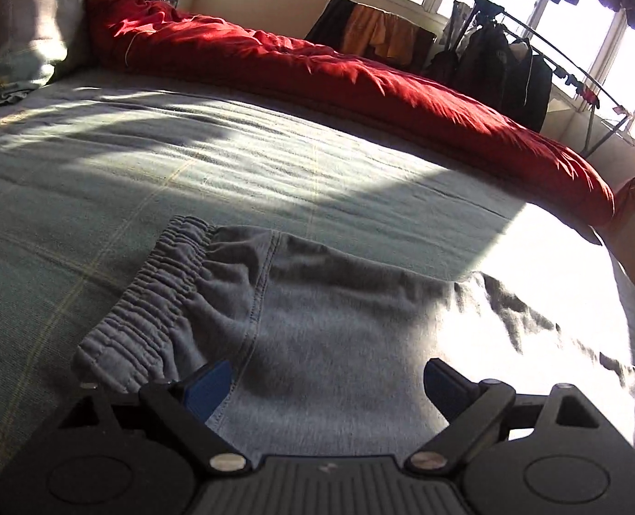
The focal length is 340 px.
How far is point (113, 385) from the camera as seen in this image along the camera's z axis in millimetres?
123

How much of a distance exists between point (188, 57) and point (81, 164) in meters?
0.487

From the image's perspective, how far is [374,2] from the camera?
71.07 inches

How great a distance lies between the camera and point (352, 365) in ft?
0.704

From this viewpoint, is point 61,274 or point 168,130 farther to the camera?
point 168,130

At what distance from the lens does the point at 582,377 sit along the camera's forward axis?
0.944 ft

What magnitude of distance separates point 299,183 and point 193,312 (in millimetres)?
264

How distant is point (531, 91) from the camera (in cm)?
173.5

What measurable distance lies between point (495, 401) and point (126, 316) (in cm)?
16.8

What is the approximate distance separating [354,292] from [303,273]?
0.044 meters

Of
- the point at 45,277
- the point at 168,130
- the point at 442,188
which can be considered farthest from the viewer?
the point at 442,188

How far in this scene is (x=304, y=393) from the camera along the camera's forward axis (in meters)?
0.186

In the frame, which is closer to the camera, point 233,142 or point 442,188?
point 233,142

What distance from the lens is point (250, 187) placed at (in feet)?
1.216

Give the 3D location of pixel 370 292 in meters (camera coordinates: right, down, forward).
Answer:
(0.043, 0.028, 0.276)

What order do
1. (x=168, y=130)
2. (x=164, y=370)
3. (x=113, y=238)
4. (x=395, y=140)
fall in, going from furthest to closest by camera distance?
(x=395, y=140) → (x=168, y=130) → (x=113, y=238) → (x=164, y=370)

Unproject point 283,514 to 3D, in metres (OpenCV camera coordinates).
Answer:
(-0.006, 0.042, 0.045)

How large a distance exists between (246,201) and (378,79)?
0.590 metres

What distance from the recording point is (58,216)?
237mm

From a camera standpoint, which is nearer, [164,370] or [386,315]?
[164,370]

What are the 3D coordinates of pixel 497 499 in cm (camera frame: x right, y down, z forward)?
(3.2, 4.2, 4.3)

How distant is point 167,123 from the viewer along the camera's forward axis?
1.483 ft

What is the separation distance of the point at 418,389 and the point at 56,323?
24.6 centimetres
